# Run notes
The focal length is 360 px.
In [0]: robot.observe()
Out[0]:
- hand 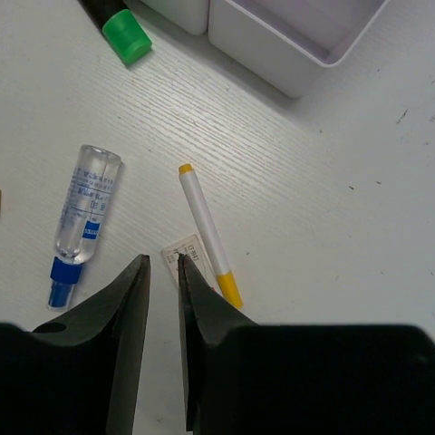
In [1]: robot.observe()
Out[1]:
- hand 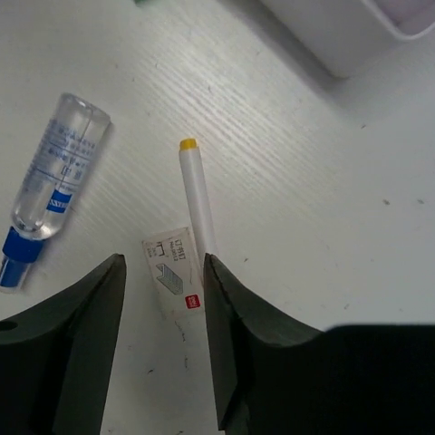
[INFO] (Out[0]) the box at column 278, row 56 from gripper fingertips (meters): 0.17
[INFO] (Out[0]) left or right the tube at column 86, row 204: left
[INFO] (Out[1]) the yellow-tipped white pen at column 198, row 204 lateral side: right
